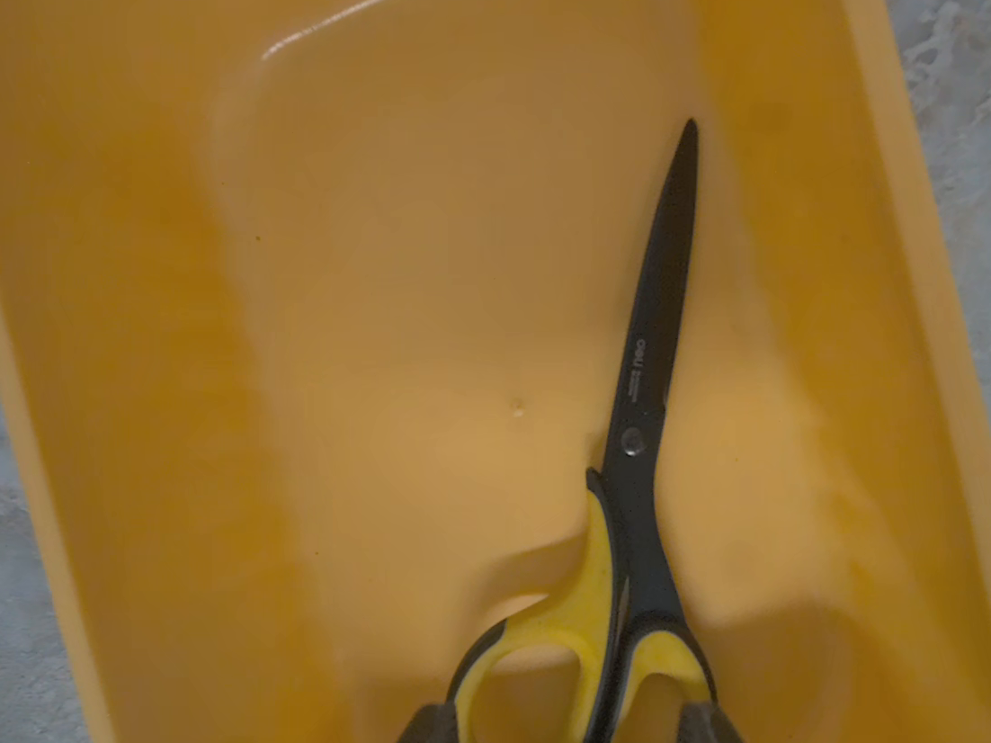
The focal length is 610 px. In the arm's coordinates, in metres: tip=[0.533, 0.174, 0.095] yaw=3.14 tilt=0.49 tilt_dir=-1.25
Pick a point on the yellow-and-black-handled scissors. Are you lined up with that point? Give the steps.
Yellow-and-black-handled scissors: at (619, 621)
Where the gripper would land: (612, 593)
Gap right in the picture ≈ 0.002 m
Gap up in the picture ≈ -0.007 m
Picture right, in the arm's axes = (cos(yaw), sin(yaw)) = (cos(3.14), sin(3.14)) = (-1.000, 0.002)
Picture up, in the arm's axes = (-sin(yaw), cos(yaw)) = (-0.002, -1.000)
Move = gap right · picture right + gap up · picture up = 0.002 · (-1.000, 0.002) + (-0.007) · (-0.002, -1.000) = (-0.002, 0.007) m
Target = tip + move = (0.533, 0.174) + (-0.002, 0.007) = (0.531, 0.181) m
Distance to move = √((-0.002)² + 0.007²) = 0.007 m
Lined up (within 0.02 m)? 0.007 < 0.02, so yes
